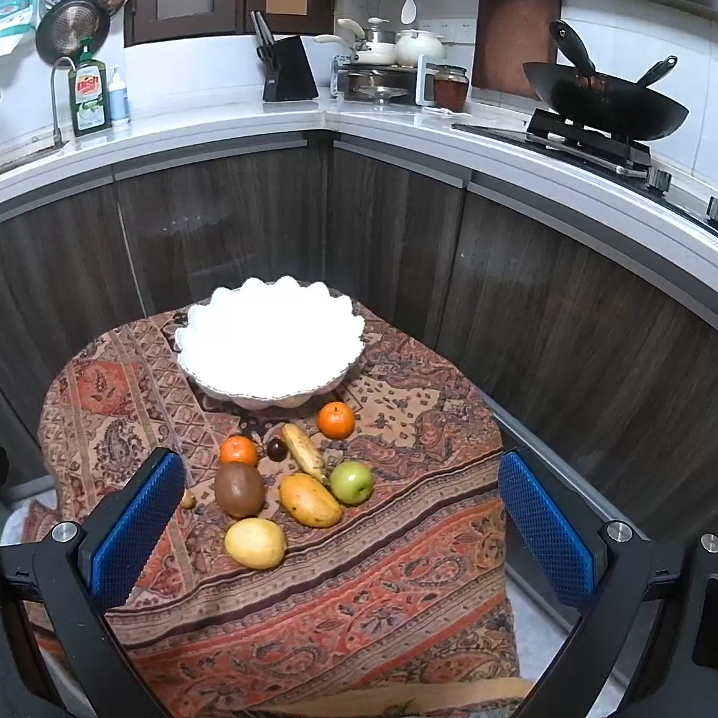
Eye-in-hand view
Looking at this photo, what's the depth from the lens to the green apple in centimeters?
approximately 40 centimeters
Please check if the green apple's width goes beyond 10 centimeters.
no
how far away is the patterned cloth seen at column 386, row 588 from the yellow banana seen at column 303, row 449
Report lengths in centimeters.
approximately 19 centimeters
